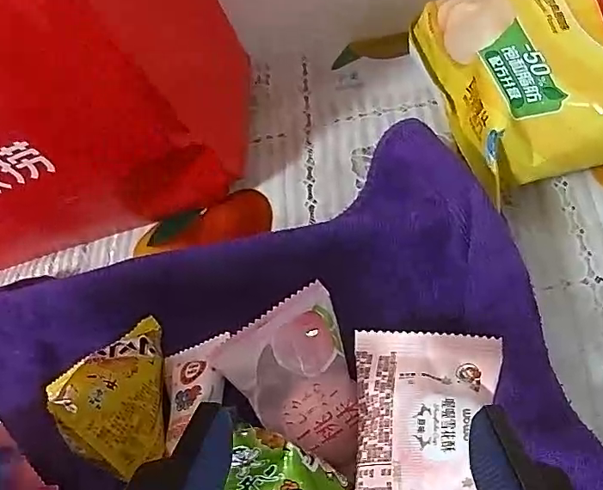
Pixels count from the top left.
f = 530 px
The point at 65,284 nearer to the lens than the point at 300,355? Yes or no?
=> No
distance camera the point at 512,101
=> About 19.6cm
Distance of the point at 424,102 from the lens?
=> About 27.8cm
What's the length of the vector from the point at 550,352 to the point at 590,45?
=> About 13.8cm
Range to the point at 536,58?
=> About 20.1cm
